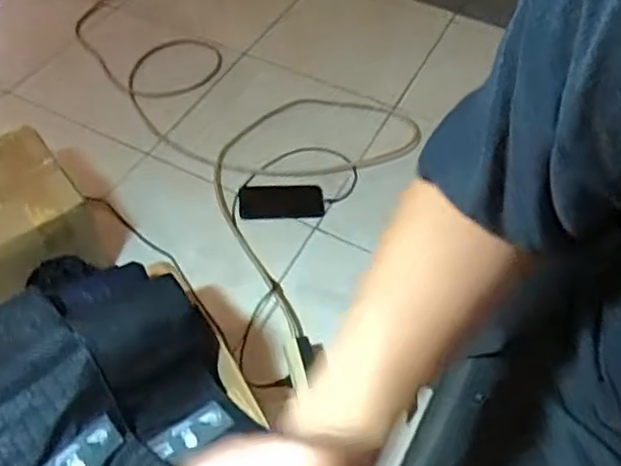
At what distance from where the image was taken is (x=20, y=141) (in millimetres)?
975

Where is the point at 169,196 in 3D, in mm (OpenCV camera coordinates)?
(-278, -73, 1205)

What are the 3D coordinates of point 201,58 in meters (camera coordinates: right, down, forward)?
(-0.259, -0.412, 1.430)

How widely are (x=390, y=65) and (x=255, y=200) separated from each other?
2.226 feet

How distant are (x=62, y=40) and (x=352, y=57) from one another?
32.54 inches

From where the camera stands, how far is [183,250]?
113.8 cm

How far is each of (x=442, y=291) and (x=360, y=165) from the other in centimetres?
92.7

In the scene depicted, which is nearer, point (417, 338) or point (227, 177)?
point (417, 338)

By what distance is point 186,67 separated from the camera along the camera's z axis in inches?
55.62

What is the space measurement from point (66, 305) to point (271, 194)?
57.3 cm

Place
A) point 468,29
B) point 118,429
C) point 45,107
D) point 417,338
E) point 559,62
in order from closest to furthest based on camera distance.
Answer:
point 559,62 → point 417,338 → point 118,429 → point 45,107 → point 468,29

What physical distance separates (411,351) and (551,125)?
0.158m

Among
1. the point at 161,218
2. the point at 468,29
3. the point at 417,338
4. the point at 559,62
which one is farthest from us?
the point at 468,29

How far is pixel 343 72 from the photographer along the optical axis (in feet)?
5.404

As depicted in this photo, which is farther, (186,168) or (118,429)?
(186,168)

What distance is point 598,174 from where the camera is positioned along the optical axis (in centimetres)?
25.2

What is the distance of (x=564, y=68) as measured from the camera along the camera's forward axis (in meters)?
0.227

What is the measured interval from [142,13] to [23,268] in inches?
35.36

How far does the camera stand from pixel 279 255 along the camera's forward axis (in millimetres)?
1144

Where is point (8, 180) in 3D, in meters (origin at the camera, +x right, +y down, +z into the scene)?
(-0.473, -0.082, 0.944)

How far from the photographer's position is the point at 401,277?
373mm

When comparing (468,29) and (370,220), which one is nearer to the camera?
(370,220)

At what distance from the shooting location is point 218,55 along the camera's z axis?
1.445m
